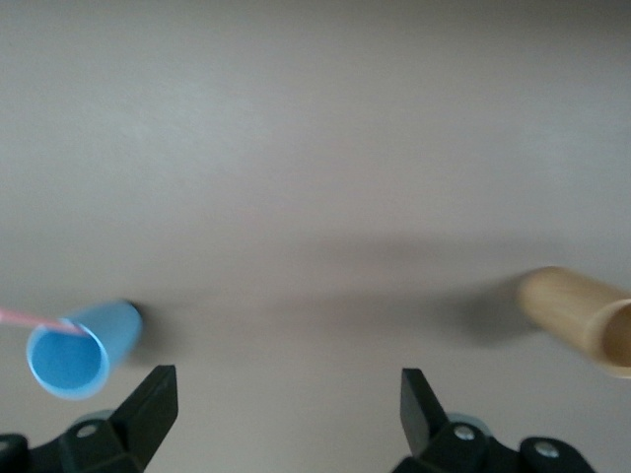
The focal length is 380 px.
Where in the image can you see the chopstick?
(29, 318)

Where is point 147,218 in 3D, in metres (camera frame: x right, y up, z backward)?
(-0.206, 0.024, -0.459)

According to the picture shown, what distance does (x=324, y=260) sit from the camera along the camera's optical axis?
468mm

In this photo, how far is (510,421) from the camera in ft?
1.649

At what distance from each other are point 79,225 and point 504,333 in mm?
546

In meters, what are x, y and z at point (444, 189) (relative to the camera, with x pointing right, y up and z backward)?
(0.150, 0.058, -0.454)

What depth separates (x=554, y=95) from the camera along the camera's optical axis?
43.7 cm

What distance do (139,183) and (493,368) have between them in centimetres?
49.9

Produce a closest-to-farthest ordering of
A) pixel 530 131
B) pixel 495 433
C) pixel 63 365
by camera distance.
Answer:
pixel 63 365 → pixel 530 131 → pixel 495 433

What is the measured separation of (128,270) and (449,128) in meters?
0.422

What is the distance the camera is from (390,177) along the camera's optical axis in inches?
17.80

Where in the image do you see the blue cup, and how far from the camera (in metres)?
[79, 351], 0.427 metres

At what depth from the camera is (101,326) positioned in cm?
39.7

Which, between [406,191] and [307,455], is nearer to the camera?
[406,191]

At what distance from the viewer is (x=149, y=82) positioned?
0.435 metres

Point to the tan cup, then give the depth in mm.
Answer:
[581, 316], 377 mm

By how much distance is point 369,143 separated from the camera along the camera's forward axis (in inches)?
17.55

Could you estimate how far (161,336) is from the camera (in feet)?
1.583

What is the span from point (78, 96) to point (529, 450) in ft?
1.715

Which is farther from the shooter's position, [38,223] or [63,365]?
[38,223]
